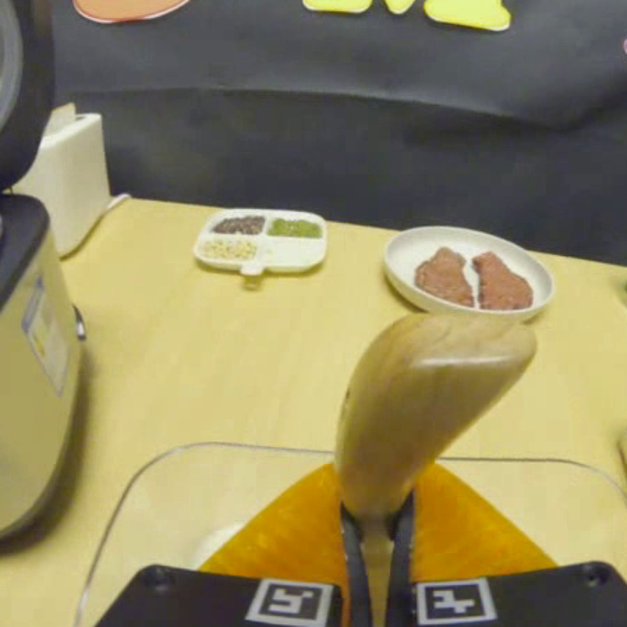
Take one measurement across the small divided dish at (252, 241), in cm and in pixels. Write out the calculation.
Actual span ≈ 16.6 cm
Edges: (195, 243), (326, 243)
Span in the image = 326 - 195 = 131 px
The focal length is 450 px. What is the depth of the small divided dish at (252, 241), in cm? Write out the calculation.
Depth = focal length × actual span / span in the image = 450 × 16.6 / 131 = 57.0 cm
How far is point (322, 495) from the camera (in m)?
0.115
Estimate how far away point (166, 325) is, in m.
0.396
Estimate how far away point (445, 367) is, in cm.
8.0
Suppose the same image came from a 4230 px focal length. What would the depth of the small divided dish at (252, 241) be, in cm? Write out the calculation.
Depth = focal length × actual span / span in the image = 4230 × 16.6 / 131 = 536.0 cm
